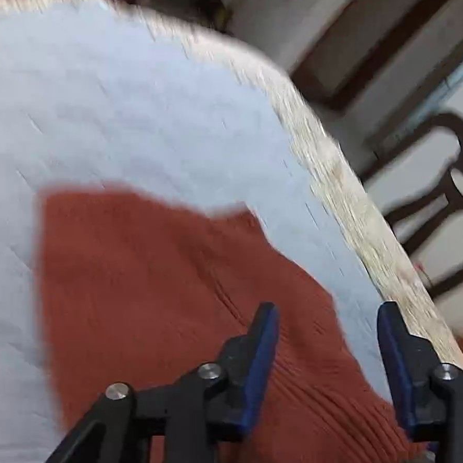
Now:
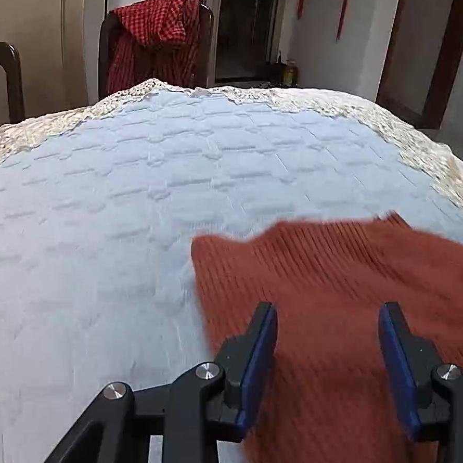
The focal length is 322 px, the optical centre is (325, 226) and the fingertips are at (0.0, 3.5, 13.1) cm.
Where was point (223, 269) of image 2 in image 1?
[67, 230]
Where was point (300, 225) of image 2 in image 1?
[149, 201]
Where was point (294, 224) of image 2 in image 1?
[143, 198]
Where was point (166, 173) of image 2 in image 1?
[58, 96]
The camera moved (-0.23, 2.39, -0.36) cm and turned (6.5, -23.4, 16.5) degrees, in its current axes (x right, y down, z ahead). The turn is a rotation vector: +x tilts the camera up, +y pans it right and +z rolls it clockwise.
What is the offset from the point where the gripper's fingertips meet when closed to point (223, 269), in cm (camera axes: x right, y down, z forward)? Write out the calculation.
Match in image 1: (67, 230)
Lens distortion: too large to triangulate
Depth by eye ≈ 17.3 cm
Right of the camera ≈ -5.7 cm
Down from the camera ≈ 2.4 cm
From the fingertips = (right, down, depth) - fingertips = (-5.7, 2.4, 17.3) - (0.0, 3.5, 13.1) = (-5.7, -1.1, 4.2) cm
Is that point where the fingertips would close? no
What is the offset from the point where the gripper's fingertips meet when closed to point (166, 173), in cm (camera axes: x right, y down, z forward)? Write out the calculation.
Match in image 1: (58, 96)
Lens distortion: too large to triangulate
Depth by eye ≈ 28.9 cm
Right of the camera ≈ -15.8 cm
Down from the camera ≈ -5.2 cm
From the fingertips = (right, down, depth) - fingertips = (-15.8, -5.2, 28.9) - (0.0, 3.5, 13.1) = (-15.8, -8.7, 15.8) cm
Is that point where the fingertips would close? no
